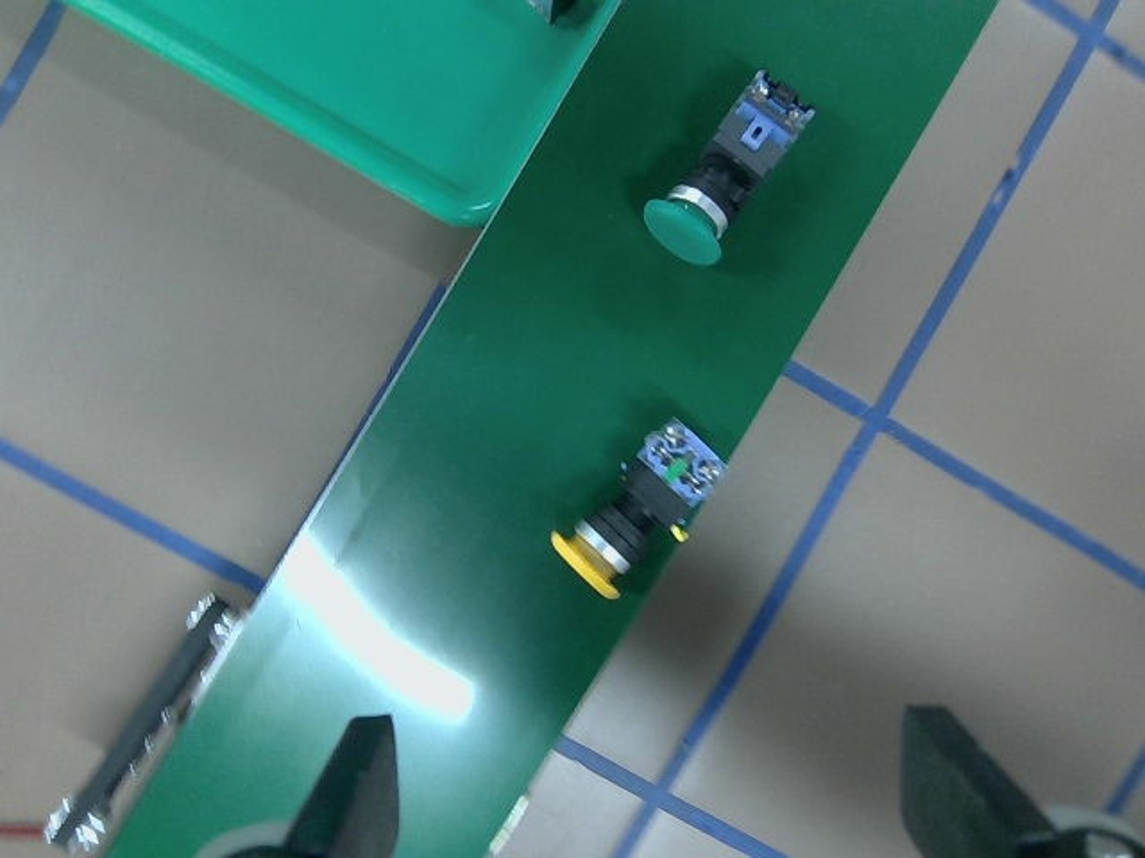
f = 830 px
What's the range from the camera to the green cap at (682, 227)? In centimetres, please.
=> About 34.8 cm.
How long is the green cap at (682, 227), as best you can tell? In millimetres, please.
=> About 38 mm.
